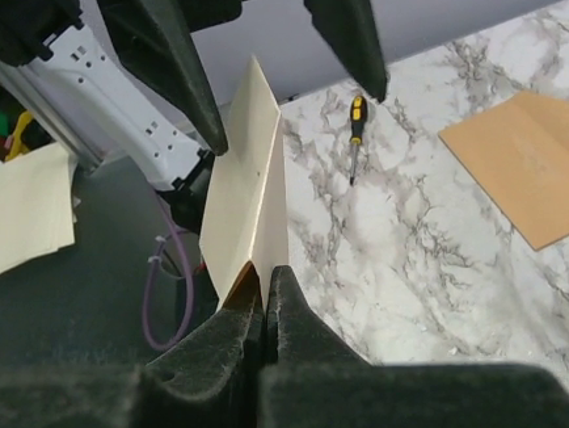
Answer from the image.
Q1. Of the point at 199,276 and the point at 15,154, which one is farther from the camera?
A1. point at 15,154

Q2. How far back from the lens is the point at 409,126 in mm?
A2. 733

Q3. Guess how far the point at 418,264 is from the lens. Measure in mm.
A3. 598

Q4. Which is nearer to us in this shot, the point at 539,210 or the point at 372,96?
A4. point at 372,96

